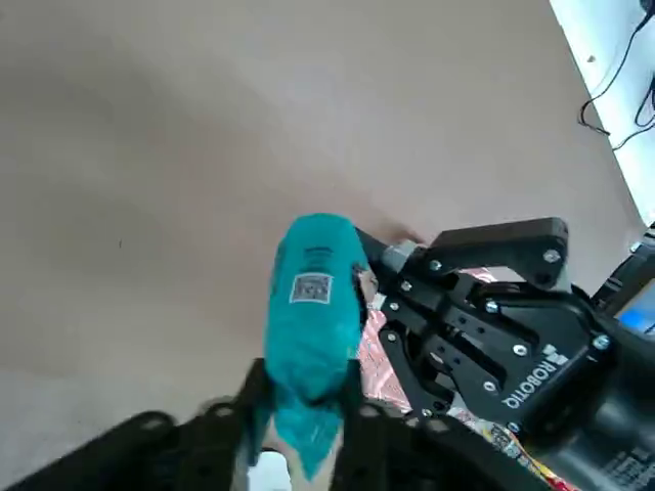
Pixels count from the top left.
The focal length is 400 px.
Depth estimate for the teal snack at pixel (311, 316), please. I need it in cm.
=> 13.4 centimetres.
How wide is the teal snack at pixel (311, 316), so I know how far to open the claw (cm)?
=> 3.3 centimetres.
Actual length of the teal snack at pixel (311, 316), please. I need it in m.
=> 0.093 metres.
